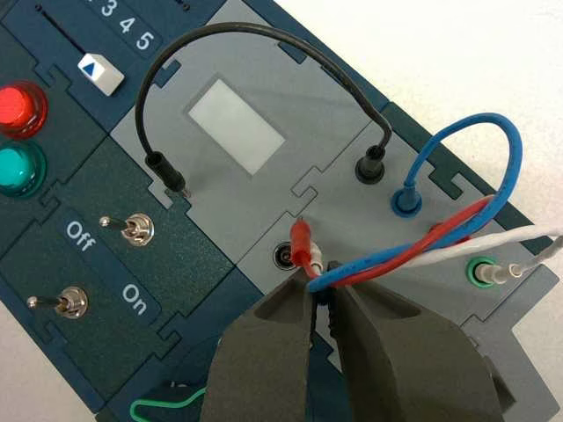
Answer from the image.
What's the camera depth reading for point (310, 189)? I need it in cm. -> 17.9cm
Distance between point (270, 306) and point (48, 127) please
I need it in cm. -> 18.3cm
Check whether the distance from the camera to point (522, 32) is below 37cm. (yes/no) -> yes
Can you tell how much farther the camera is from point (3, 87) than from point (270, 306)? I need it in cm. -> 11.2cm
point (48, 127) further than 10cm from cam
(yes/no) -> yes
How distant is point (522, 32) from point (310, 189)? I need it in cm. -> 19.2cm
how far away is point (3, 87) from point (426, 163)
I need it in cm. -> 22.5cm
